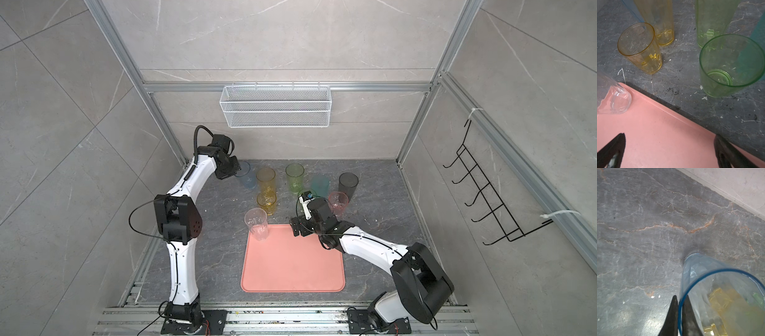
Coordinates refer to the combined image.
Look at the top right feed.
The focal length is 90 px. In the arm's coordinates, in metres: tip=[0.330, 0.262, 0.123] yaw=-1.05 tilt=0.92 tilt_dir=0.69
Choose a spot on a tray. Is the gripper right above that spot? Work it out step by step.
Tray: at (651, 119)
Spot straight below the gripper: (679, 133)
Offset right in the picture ≈ -0.062 m
Offset up in the picture ≈ 0.029 m
Picture right, in the arm's axes = (cos(yaw), sin(yaw)) = (cos(-1.05), sin(-1.05)) = (0.498, -0.867)
Picture up, in the arm's axes = (-sin(yaw), cos(yaw)) = (0.867, 0.498)
Move = offset right * picture right + offset up * picture up = -0.062 * (0.498, -0.867) + 0.029 * (0.867, 0.498) = (-0.006, 0.068) m
Target = tip + move = (0.330, 0.262) + (-0.006, 0.068) = (0.324, 0.330) m
Length of the move = sqrt((-0.006)^2 + 0.068^2) = 0.068 m
Lined up (within 0.02 m)? 0.068 >= 0.02, so no
